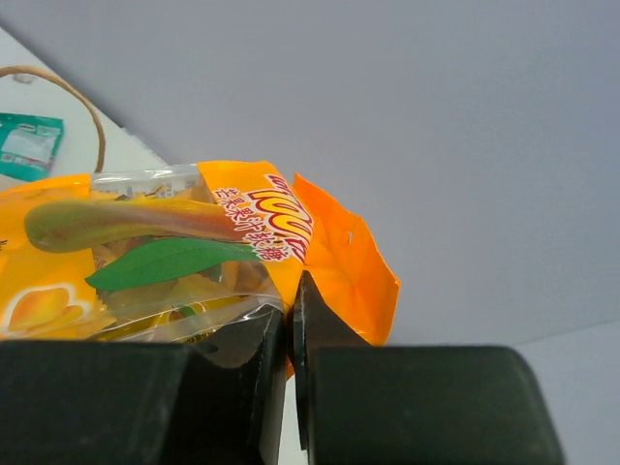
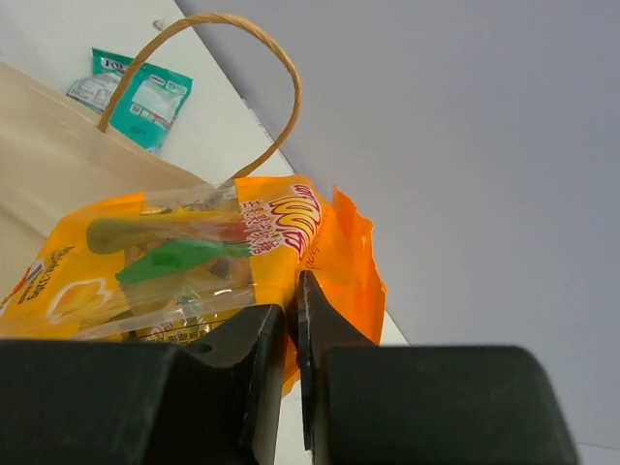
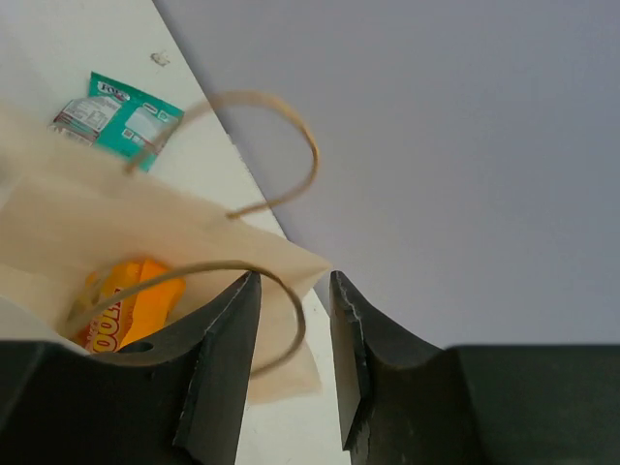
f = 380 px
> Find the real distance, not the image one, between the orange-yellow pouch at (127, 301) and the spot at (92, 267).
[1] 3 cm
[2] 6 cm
2
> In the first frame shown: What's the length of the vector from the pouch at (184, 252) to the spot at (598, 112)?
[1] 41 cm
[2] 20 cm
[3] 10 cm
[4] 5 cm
1
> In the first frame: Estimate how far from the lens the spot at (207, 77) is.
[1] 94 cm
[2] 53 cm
2
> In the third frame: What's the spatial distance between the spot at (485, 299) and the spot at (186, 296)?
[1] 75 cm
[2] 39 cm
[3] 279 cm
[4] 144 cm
2
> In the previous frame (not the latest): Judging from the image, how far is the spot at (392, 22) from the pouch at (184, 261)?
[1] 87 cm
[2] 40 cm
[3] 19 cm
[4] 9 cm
2
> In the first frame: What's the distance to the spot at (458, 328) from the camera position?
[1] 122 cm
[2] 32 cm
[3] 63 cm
3
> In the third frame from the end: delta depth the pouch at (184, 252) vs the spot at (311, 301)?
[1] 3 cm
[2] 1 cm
1
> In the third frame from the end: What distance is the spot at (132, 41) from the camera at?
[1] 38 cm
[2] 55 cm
2
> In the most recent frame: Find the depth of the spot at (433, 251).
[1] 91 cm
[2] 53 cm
2
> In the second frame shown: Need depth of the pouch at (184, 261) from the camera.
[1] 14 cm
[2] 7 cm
1
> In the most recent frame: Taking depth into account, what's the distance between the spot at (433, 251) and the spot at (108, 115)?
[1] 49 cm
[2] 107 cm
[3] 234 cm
1
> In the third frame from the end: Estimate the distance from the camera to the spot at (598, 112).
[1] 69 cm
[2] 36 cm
2
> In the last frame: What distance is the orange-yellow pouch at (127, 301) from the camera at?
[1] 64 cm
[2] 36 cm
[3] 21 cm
2
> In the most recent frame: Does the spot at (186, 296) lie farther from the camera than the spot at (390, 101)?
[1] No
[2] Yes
1
